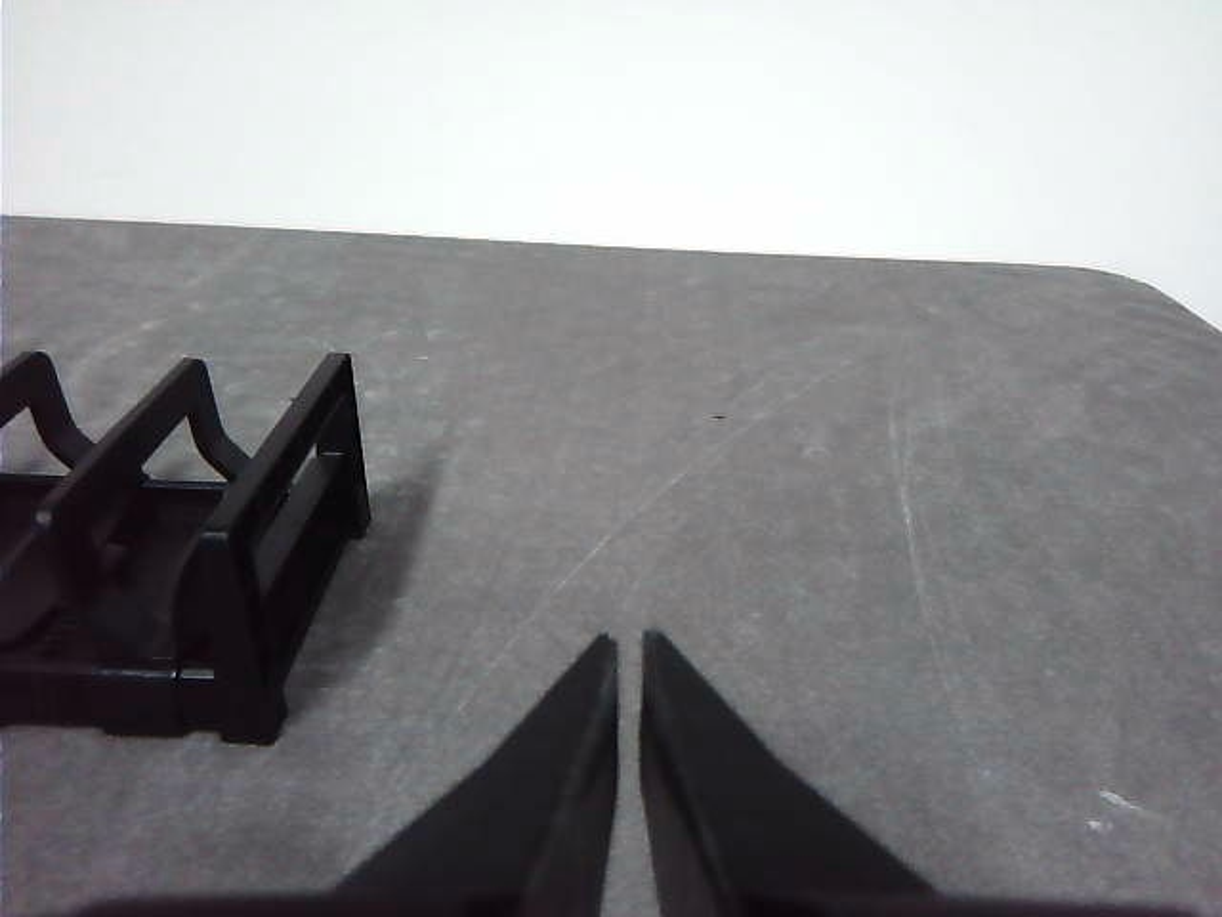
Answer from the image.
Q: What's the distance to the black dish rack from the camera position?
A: about 28.3 cm
